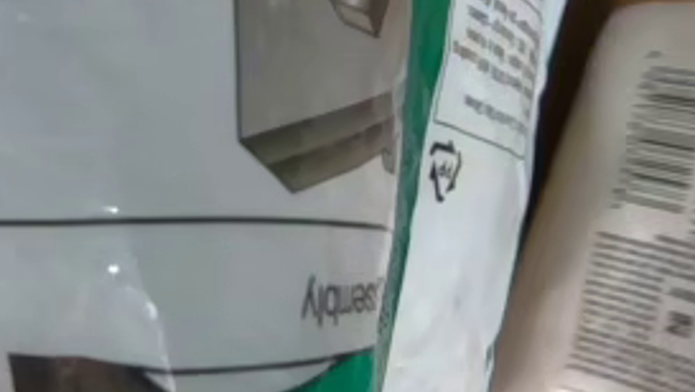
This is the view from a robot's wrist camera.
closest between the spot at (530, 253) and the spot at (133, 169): spot at (133, 169)
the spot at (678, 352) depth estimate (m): 0.170
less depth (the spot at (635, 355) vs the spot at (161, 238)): spot at (161, 238)
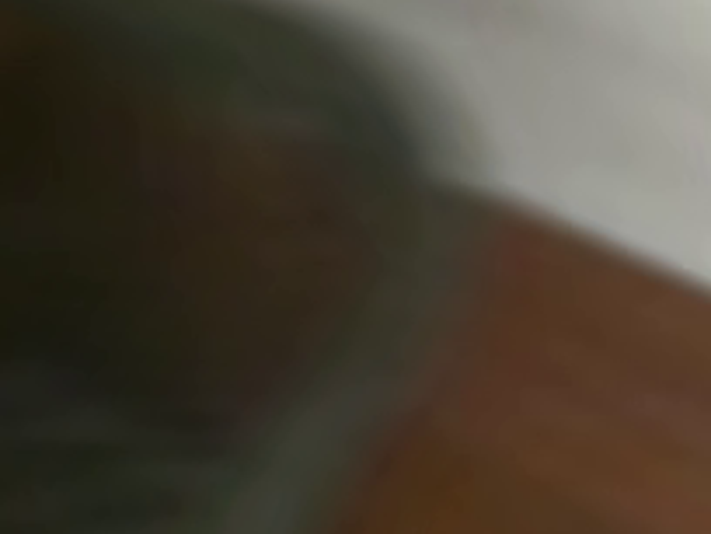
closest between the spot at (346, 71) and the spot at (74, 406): spot at (346, 71)
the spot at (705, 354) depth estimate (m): 0.603
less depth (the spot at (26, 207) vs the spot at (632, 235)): spot at (26, 207)
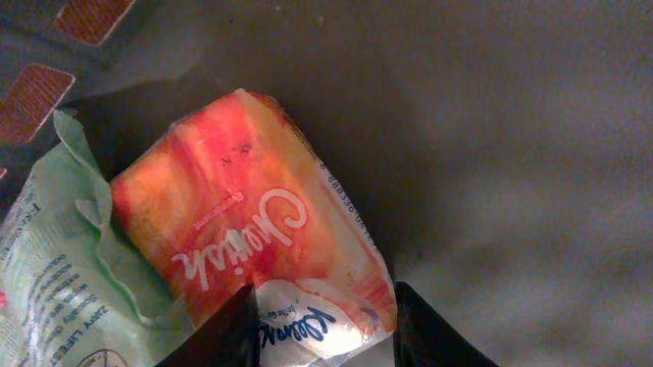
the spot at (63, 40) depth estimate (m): 0.080
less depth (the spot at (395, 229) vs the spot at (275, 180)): spot at (275, 180)
